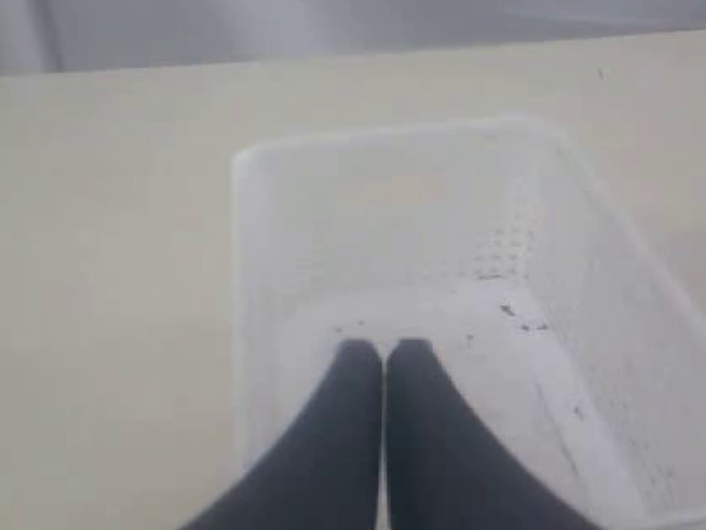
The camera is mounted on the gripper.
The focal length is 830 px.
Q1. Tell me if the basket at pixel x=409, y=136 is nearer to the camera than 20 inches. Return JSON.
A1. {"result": true}

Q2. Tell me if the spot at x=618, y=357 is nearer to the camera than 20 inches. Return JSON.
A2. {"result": true}

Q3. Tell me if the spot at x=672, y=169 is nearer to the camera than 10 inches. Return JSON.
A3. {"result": false}

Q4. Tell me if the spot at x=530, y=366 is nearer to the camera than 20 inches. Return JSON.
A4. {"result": true}

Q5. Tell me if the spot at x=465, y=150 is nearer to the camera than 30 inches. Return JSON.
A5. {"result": true}

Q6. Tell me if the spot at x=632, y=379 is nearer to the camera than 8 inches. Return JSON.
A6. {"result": false}

